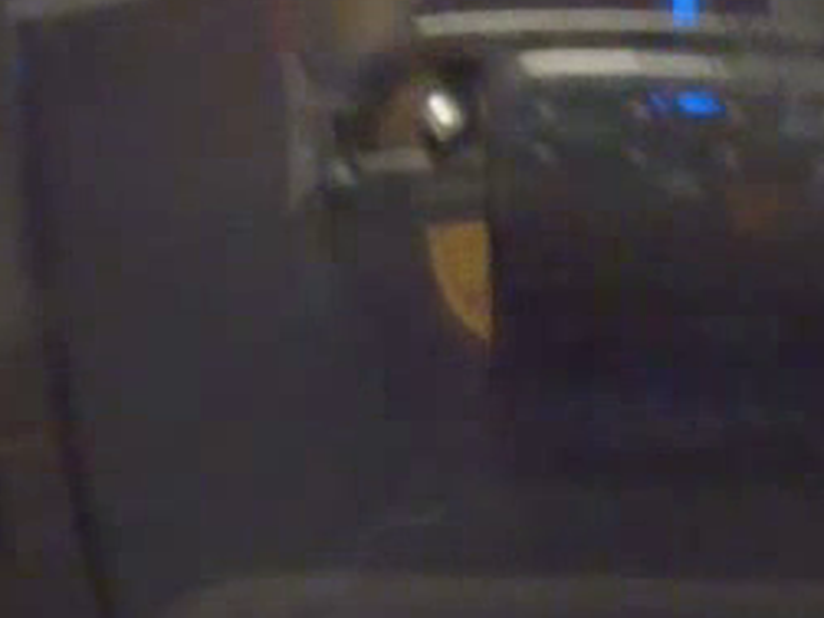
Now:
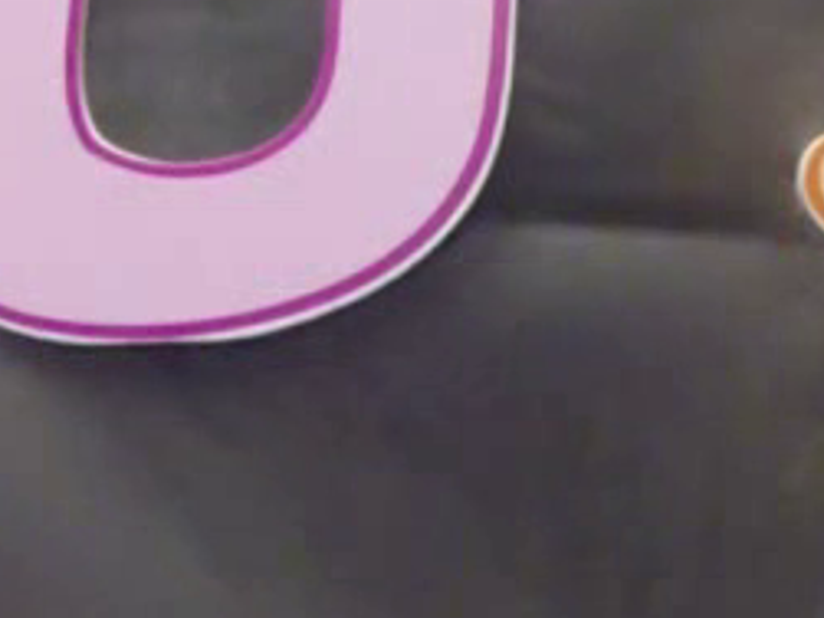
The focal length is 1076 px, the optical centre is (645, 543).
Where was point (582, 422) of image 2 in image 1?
out of view
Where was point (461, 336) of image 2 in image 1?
out of view
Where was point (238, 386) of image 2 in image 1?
out of view
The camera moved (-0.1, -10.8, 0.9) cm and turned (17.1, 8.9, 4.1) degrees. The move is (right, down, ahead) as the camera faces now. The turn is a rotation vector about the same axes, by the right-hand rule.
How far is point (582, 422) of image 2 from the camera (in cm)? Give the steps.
Same point in image 1: out of view, so can't triangulate
Depth by eye: about 39.1 cm
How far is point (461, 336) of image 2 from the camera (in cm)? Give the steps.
Same point in image 1: out of view, so can't triangulate
Depth by eye: about 37.4 cm
